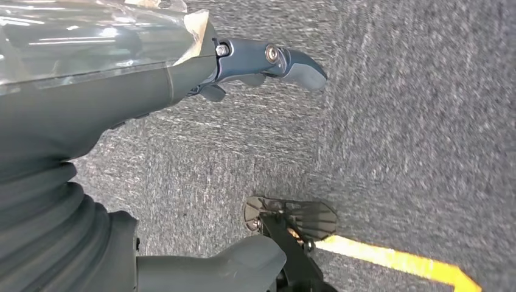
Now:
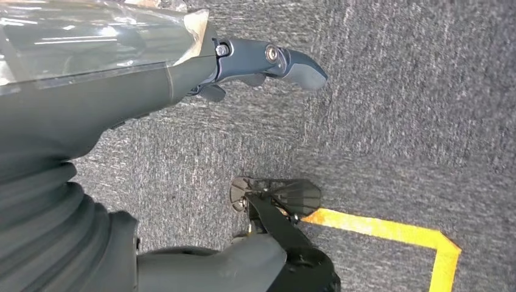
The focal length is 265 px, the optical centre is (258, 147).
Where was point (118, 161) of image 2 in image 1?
[132, 176]
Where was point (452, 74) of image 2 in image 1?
[474, 105]
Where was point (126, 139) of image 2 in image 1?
[141, 155]
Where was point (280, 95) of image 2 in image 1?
[294, 119]
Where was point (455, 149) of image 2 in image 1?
[476, 182]
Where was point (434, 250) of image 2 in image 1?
[452, 287]
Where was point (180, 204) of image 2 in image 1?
[191, 222]
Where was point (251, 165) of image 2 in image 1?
[263, 187]
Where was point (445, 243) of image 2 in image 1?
[464, 280]
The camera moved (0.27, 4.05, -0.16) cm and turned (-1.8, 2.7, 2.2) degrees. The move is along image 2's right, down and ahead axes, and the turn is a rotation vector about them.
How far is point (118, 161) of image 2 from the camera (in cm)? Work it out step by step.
Same point in image 1: (132, 176)
Lens distortion: small
Corrected for the turn = (132, 176) rotated by (1.8, -2.7, -2.2) degrees = (118, 173)
Parallax in y = 173 − 161 = 12 px
Pixels from centre = 173 − 147 = 26 px
Depth = (focal length × move down − pixels from centre × move ahead) / parallax = (265 × 4.05 − 26 × (-0.16)) / 12 = (1073.25 − (-4.16)) / 12 = 1077.41 / 12 = 89.8 cm
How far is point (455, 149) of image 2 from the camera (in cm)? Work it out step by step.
Same point in image 1: (476, 182)
Lens distortion: small
Corrected for the turn = (476, 182) rotated by (1.8, -2.7, -2.2) degrees = (456, 165)
Parallax in y = 165 − 149 = 16 px
Pixels from centre = 165 − 147 = 18 px
Depth = (focal length × move down − pixels from centre × move ahead) / parallax = (265 × 4.05 − 18 × (-0.16)) / 16 = (1073.25 − (-2.88)) / 16 = 1076.13 / 16 = 67.3 cm
